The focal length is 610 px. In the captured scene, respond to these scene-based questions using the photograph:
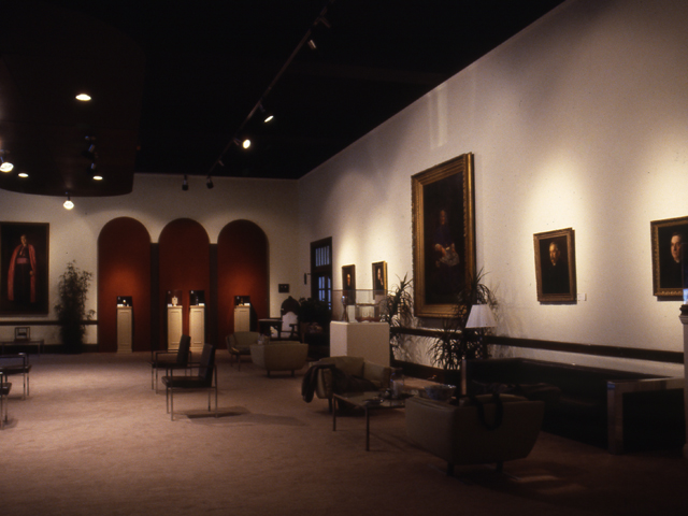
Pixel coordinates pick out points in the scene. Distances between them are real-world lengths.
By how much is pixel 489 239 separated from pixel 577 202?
1.83 metres

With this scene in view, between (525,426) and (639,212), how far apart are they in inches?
113

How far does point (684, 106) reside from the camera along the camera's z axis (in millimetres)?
5856

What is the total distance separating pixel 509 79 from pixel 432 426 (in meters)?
5.41

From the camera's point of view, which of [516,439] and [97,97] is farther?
[97,97]

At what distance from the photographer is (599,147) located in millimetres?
6845

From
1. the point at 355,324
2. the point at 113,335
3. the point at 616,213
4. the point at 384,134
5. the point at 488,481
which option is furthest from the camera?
the point at 113,335

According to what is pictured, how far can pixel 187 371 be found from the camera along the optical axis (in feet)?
35.6

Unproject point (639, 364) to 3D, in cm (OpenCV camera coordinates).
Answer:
(297, 108, 632)

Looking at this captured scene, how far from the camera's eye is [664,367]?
6.02 meters

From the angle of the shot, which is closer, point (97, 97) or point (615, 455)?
point (615, 455)

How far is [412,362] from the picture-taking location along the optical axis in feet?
36.0

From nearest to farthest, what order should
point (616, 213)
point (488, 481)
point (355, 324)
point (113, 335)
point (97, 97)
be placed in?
point (488, 481)
point (616, 213)
point (97, 97)
point (355, 324)
point (113, 335)

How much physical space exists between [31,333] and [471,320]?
12.7m

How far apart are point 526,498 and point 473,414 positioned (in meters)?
0.65

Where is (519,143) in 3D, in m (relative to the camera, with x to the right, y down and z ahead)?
(2.31, -1.50, 8.16)

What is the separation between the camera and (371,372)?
770 cm

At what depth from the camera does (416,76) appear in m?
9.76

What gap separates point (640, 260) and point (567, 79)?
2371mm

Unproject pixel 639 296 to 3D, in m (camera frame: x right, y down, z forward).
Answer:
(2.98, 0.39, 6.33)

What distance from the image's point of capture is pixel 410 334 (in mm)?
11057

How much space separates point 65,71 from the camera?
23.0ft

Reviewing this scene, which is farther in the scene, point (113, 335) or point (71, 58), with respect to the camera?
point (113, 335)
